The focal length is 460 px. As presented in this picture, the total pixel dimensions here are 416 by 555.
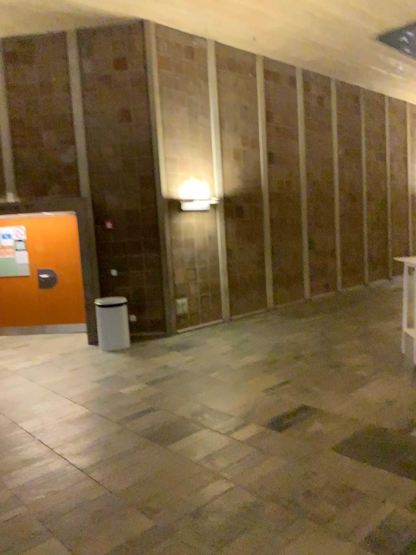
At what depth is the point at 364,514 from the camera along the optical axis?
101 inches

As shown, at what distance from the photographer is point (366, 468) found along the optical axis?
3.02 metres

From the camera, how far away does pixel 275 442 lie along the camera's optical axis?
3.45 m

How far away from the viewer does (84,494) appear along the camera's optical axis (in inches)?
116

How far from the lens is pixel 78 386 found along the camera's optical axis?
15.9 ft

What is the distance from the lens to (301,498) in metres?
2.73

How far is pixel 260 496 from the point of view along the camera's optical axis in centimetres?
278

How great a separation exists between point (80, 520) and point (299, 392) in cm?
240

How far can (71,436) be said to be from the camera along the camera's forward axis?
148 inches

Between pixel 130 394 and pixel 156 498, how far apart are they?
180 cm

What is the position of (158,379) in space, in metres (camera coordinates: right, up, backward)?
(-0.53, -1.17, -4.99)

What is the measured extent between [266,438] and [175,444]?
697mm

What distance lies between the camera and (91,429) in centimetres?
385

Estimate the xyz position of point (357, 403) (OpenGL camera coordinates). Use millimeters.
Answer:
(1322, -1158, -4043)

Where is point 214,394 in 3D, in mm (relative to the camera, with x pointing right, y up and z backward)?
(73, -1204, -4500)
